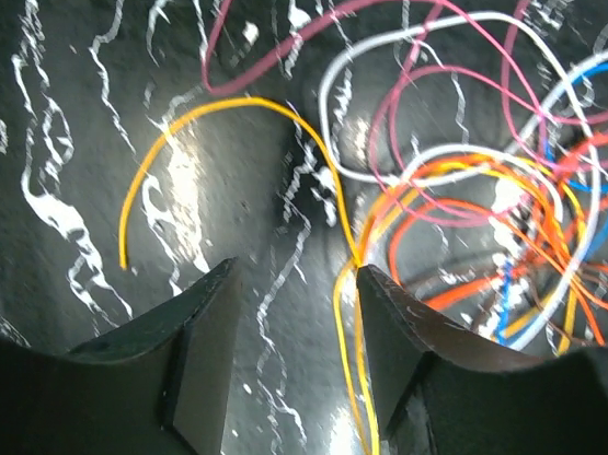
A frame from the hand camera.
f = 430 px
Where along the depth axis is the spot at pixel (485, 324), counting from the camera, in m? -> 0.22 m.
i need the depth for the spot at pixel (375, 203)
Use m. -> 0.20 m.
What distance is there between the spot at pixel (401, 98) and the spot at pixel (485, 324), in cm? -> 12 cm.
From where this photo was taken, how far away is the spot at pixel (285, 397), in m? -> 0.23 m.
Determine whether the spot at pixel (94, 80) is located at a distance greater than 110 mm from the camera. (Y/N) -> Y.
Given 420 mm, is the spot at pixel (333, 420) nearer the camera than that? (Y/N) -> Y.
